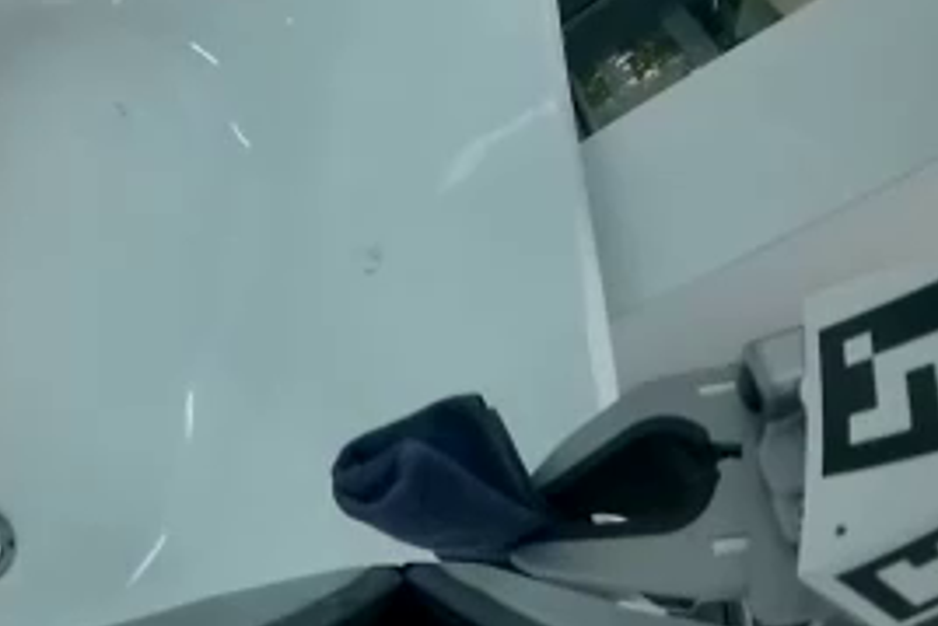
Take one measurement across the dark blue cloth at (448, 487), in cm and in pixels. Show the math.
Real size ≈ 6.5 cm
Edge pixels: (377, 525), (517, 452)
Apparent size = sqrt((517 - 377)^2 + (525 - 452)^2) = 158 px
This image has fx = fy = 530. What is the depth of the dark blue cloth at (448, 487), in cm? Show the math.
Distance = focal length * real size / apparent size = 530 * 6.5 / 158 = 21.8 cm
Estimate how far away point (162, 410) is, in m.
0.524
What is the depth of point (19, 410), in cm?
42.7
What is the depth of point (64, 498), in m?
0.427
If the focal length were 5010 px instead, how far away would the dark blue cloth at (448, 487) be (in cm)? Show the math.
Distance = focal length * real size / apparent size = 5010 * 6.5 / 158 = 206.1 cm
